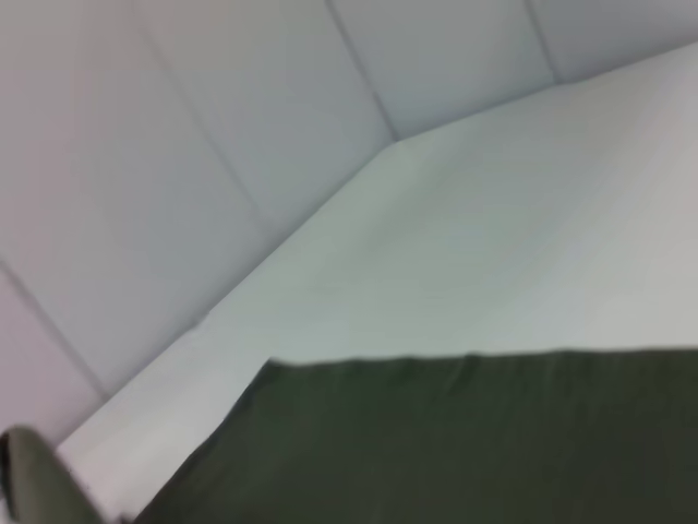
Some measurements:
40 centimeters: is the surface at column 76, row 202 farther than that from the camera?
Yep.
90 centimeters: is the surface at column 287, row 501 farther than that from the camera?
Nope.
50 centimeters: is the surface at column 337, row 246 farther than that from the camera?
Yep.
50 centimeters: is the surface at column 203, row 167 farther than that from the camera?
Yep.
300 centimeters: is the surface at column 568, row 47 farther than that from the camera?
Nope.
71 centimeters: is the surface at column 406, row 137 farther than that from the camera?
Yep.
